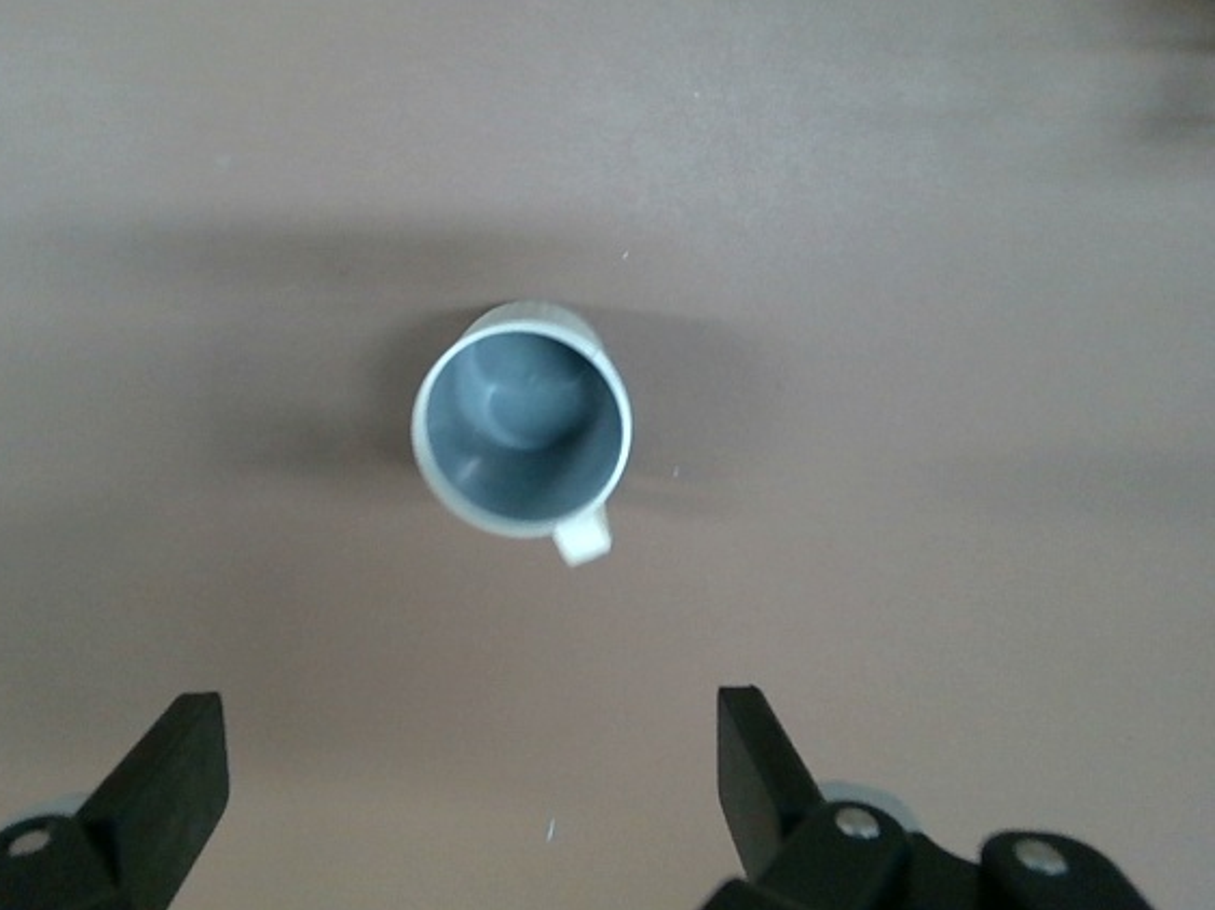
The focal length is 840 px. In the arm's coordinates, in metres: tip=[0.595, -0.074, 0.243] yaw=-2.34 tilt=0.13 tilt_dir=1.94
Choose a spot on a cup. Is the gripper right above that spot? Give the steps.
Cup: pixel (521, 425)
Going straight down, the gripper lands at: (529, 406)
Offset right in the image ≈ -0.004 m
Offset up in the image ≈ -0.009 m
Image right, in the arm's axes = (cos(yaw), sin(yaw)) = (cos(-2.34), sin(-2.34)) = (-0.696, -0.718)
Image up, in the arm's axes = (-sin(yaw), cos(yaw)) = (0.718, -0.696)
Move = offset right × image right + offset up × image up = -0.004 × (-0.696, -0.718) + (-0.009) × (0.718, -0.696) = (-0.004, 0.009) m
Goal = tip + move = (0.595, -0.074) + (-0.004, 0.009) = (0.591, -0.065) m
Distance to move = √((-0.004)² + 0.009²) = 0.010 m
Lined up (within 0.02 m)? 0.010 < 0.02, so yes
